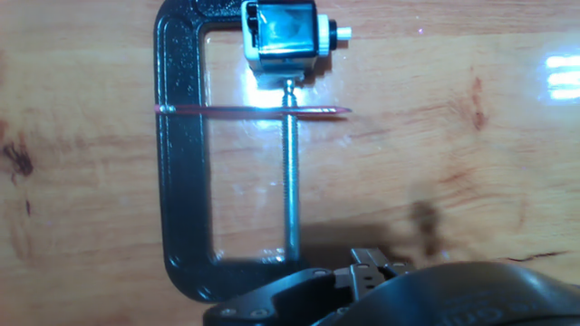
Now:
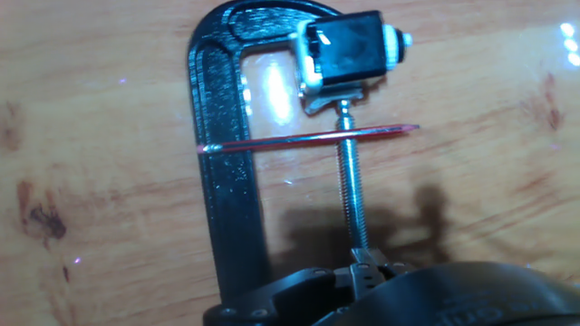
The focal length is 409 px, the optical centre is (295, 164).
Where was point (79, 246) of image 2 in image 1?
[42, 185]
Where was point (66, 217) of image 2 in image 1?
[34, 157]
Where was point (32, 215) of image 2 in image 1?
[4, 152]
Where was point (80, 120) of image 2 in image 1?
[56, 73]
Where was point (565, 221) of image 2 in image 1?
[480, 213]
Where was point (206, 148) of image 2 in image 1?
[161, 108]
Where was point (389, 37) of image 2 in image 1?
[322, 25]
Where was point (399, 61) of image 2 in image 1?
[331, 47]
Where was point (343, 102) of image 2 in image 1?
[289, 82]
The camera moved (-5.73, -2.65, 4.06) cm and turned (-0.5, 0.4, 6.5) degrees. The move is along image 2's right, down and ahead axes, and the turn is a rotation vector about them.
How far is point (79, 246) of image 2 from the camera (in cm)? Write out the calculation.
Same point in image 1: (42, 185)
Lens distortion: small
Without the rotation = (42, 185) rotated by (0.5, -0.4, -6.5) degrees = (42, 210)
Disparity in x = 42 − 79 = -37 px
Pixels from centre = 42 − 295 = -253 px
Depth = (focal length × move right − pixels from centre × move ahead) ÷ disparity = (409 × (-5.73) − (-253) × 4.06) ÷ (-37) = (-2343.57 − (-1027.18)) ÷ (-37) = -1316.39 ÷ (-37) = 35.6 cm
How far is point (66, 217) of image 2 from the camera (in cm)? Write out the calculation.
Same point in image 1: (34, 157)
Lens distortion: small
Without the rotation = (34, 157) rotated by (0.5, -0.4, -6.5) degrees = (31, 183)
Disparity in x = 31 − 66 = -35 px
Pixels from centre = 31 − 295 = -264 px
Depth = (focal length × move right − pixels from centre × move ahead) ÷ disparity = (409 × (-5.73) − (-264) × 4.06) ÷ (-35) = (-2343.57 − (-1071.84)) ÷ (-35) = -1271.73 ÷ (-35) = 36.3 cm
